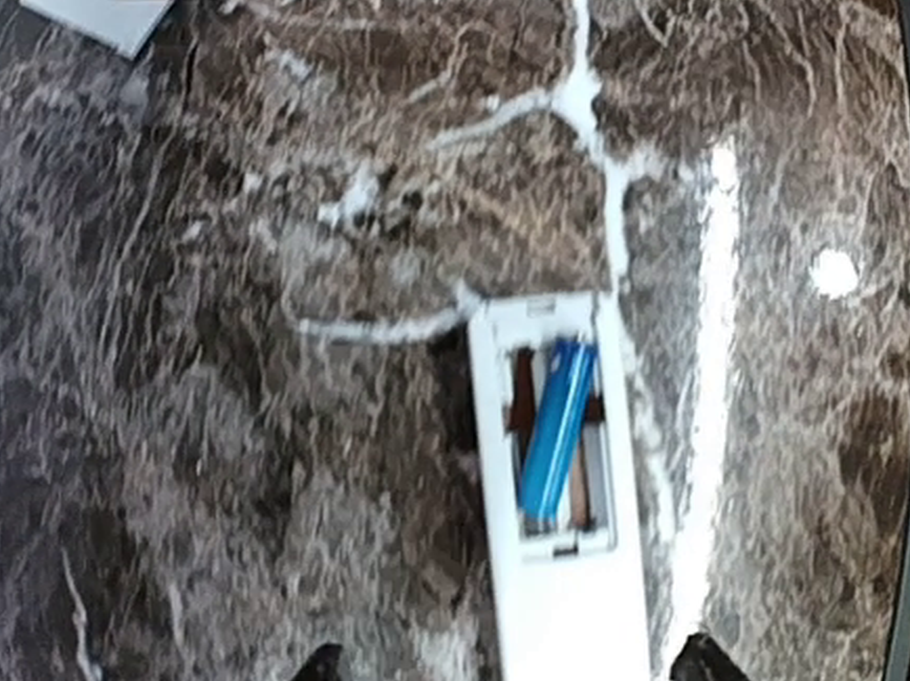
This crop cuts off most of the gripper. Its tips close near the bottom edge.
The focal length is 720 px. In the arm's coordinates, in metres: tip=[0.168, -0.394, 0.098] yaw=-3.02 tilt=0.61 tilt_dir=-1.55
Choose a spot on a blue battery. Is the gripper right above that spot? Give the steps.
Blue battery: pixel (567, 390)
Where the gripper would land: (495, 583)
Error right in the picture ≈ 0.016 m
Error up in the picture ≈ 0.044 m
Picture right, in the arm's axes = (cos(yaw), sin(yaw)) = (cos(-3.02), sin(-3.02)) = (-0.993, -0.121)
Picture up, in the arm's axes = (-sin(yaw), cos(yaw)) = (0.121, -0.993)
Move = error right · picture right + error up · picture up = 0.016 · (-0.993, -0.121) + 0.044 · (0.121, -0.993) = (-0.011, -0.046) m
New position = tip + move = (0.168, -0.394) + (-0.011, -0.046) = (0.157, -0.440) m
Distance to move = √((-0.011)² + (-0.046)²) = 0.047 m
Lined up (within 0.02 m)? 0.047 ≥ 0.02, so no
